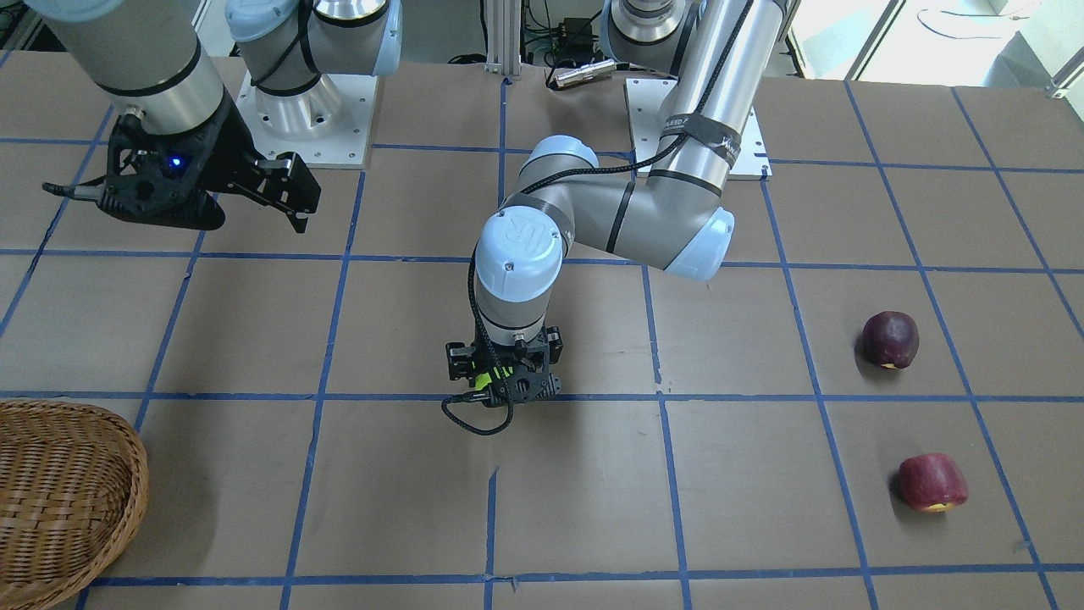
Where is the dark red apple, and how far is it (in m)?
(893, 341), 0.859 m
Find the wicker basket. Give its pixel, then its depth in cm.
(74, 477), 75.1 cm
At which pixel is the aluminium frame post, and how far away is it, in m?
(503, 47), 1.145 m
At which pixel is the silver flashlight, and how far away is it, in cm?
(592, 69), 119.2 cm
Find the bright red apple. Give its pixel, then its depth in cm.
(929, 483), 75.5 cm
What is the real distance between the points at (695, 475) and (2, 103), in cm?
138.3
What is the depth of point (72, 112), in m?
1.092
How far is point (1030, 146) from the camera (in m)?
1.164
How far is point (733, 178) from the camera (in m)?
1.085
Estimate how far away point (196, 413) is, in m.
0.822
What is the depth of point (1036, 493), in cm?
82.4
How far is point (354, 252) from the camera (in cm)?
96.3
